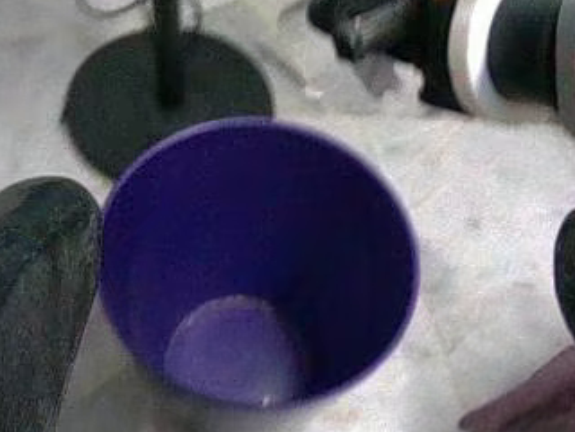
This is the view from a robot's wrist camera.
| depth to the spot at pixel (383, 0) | 28.5 centimeters. |
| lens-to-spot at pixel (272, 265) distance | 82.8 centimeters. |
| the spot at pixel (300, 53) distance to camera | 107.3 centimeters. |
